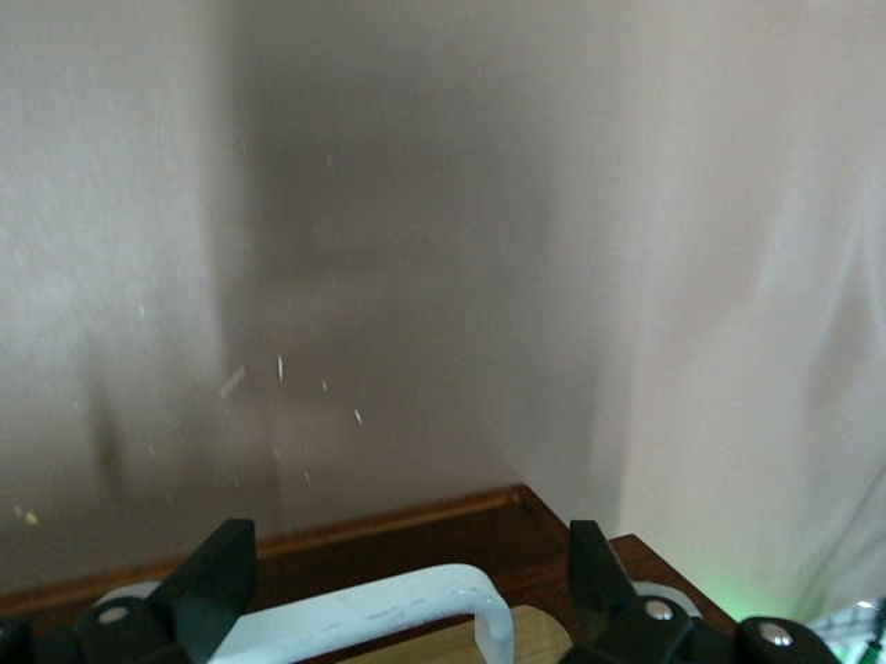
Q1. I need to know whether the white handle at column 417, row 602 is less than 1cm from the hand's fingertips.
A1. no

